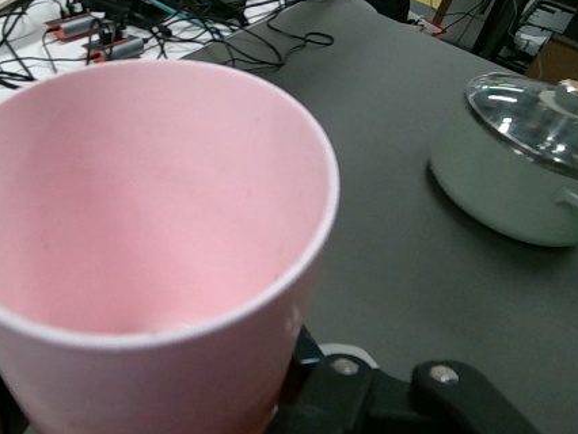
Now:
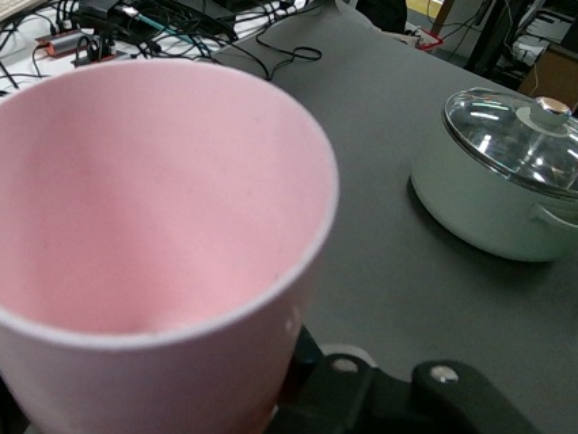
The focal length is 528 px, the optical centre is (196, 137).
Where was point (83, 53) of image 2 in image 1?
[95, 37]
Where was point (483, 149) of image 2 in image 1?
[505, 132]
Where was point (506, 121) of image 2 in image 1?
[530, 104]
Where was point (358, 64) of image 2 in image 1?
[370, 50]
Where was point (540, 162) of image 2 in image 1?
[561, 147]
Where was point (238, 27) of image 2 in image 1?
[248, 12]
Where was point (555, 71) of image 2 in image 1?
[558, 60]
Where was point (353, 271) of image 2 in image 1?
[375, 256]
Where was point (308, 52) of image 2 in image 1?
[320, 37]
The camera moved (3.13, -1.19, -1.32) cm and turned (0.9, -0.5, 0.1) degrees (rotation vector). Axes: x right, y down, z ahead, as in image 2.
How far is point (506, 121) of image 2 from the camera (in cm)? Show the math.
Match in image 1: (530, 104)
Lens distortion: small
With the camera's turn undone = (530, 104) rotated by (-0.9, 0.5, -0.1) degrees = (536, 112)
Shift in x = 536 - 506 = 30 px
Pixels from centre = 536 - 196 = 340 px
Depth = (focal length * move right - pixels from centre * move ahead) / shift = (528 * 3.13 - 340 * (-1.32)) / 30 = (1652.64 - (-448.8)) / 30 = 2101.44 / 30 = 70.0 cm
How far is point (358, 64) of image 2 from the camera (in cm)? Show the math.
Match in image 1: (370, 50)
Lens distortion: small
With the camera's turn undone = (370, 50) rotated by (-0.9, 0.5, -0.1) degrees = (375, 58)
Shift in x = 375 - 358 = 17 px
Pixels from centre = 375 - 196 = 179 px
Depth = (focal length * move right - pixels from centre * move ahead) / shift = (528 * 3.13 - 179 * (-1.32)) / 17 = (1652.64 - (-236.28)) / 17 = 1888.92 / 17 = 111.1 cm
